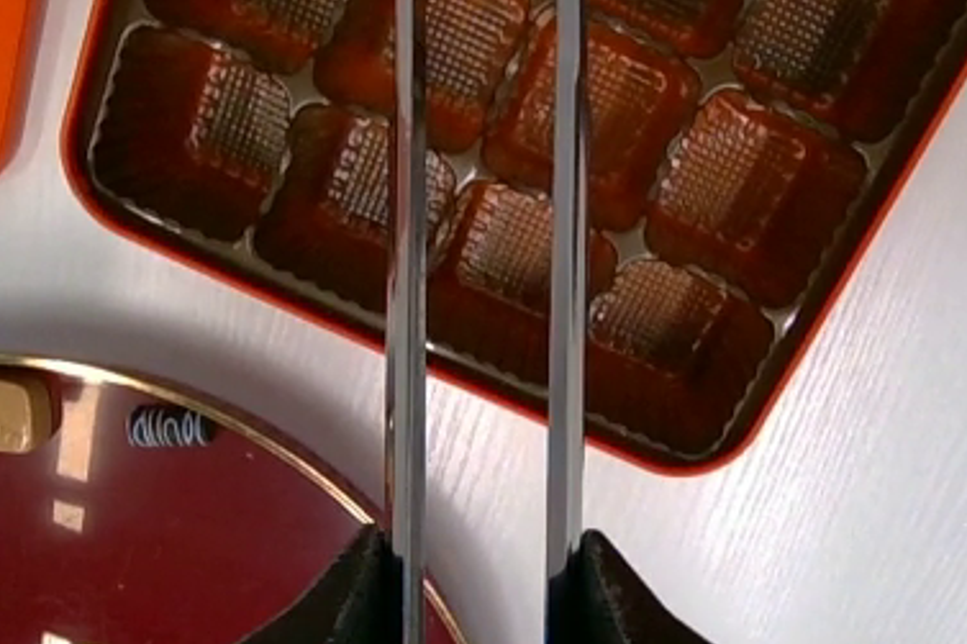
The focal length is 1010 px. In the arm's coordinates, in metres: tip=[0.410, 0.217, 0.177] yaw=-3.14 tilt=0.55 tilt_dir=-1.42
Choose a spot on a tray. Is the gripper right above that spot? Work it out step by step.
Tray: at (786, 39)
Going straight down, the gripper lands at: (534, 341)
Gap right in the image ≈ 0.063 m
Gap up in the image ≈ 0.077 m
Image right, in the arm's axes = (cos(yaw), sin(yaw)) = (cos(-3.14), sin(-3.14)) = (-1.000, -0.002)
Image up, in the arm's axes = (-sin(yaw), cos(yaw)) = (0.002, -1.000)
Move = gap right · image right + gap up · image up = 0.063 · (-1.000, -0.002) + 0.077 · (0.002, -1.000) = (-0.063, -0.077) m
New position = tip + move = (0.410, 0.217) + (-0.063, -0.077) = (0.347, 0.140) m
Distance to move = √((-0.063)² + (-0.077)²) = 0.099 m
Lined up (within 0.02 m)? 0.099 ≥ 0.02, so no
